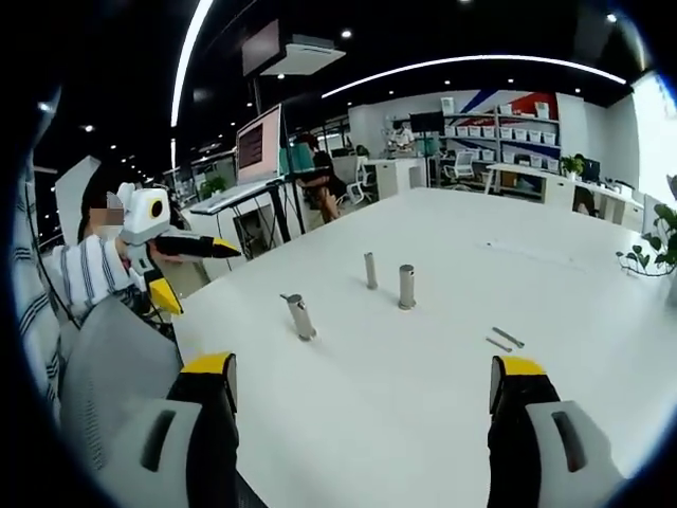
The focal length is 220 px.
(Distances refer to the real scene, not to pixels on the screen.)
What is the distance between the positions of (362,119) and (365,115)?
0.415ft

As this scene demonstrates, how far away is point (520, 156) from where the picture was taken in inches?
131.10

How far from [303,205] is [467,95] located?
482.0 cm

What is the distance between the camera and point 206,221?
5.338 ft

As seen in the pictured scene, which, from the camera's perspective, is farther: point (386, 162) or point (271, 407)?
point (386, 162)

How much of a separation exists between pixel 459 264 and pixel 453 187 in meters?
4.261

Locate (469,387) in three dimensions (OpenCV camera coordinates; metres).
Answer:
(0.120, 0.133, 0.181)

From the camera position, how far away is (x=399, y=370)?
221 mm

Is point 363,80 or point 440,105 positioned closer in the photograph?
point 363,80

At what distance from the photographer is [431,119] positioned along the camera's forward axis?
120.67 inches

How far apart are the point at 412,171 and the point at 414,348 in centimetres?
370.7

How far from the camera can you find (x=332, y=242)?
22.60 inches

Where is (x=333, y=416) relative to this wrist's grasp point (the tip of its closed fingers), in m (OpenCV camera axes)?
(-0.023, 0.092, 0.054)

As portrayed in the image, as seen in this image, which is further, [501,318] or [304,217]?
[304,217]

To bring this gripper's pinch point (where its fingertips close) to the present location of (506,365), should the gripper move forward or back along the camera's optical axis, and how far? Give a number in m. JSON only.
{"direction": "back", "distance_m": 0.021}

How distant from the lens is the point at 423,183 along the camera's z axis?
3.660m

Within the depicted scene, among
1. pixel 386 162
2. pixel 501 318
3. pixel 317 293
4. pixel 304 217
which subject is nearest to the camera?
pixel 501 318

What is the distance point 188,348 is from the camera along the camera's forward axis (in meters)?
0.270

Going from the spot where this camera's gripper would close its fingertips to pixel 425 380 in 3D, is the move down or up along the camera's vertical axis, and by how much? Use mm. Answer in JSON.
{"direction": "down", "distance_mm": 66}

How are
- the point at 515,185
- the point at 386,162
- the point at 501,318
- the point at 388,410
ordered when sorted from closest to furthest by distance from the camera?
the point at 388,410, the point at 501,318, the point at 386,162, the point at 515,185

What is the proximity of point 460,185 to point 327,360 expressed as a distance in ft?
14.977

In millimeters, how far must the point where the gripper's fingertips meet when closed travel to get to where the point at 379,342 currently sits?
148

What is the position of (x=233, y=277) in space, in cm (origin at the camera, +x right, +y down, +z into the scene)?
(-28.1, 4.4, 47.3)

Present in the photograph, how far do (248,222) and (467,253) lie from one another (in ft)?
7.674

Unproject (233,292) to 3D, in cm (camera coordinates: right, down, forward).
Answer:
(-24.7, 6.9, 41.2)

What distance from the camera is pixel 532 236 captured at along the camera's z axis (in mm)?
456

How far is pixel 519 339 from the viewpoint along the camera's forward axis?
0.701 ft
